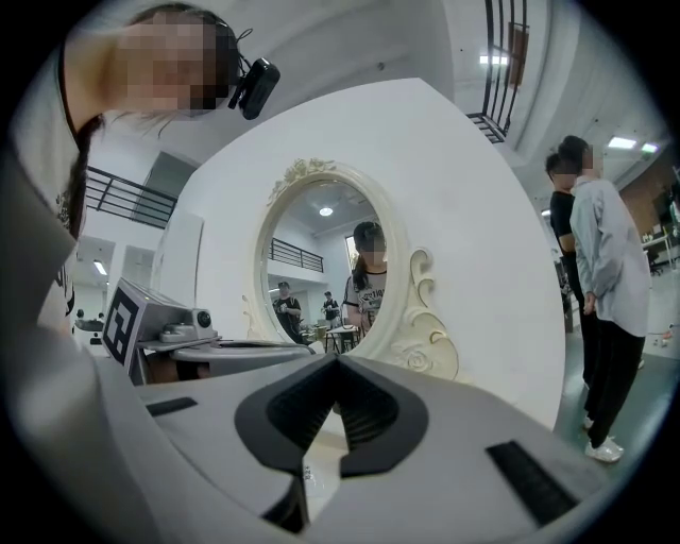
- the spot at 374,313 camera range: 34.1 centimetres.
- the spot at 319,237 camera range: 48.1 centimetres.
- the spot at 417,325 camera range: 28.8 centimetres.
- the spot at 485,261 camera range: 26.3 centimetres.
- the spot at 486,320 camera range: 24.5 centimetres.
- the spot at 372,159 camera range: 41.2 centimetres.
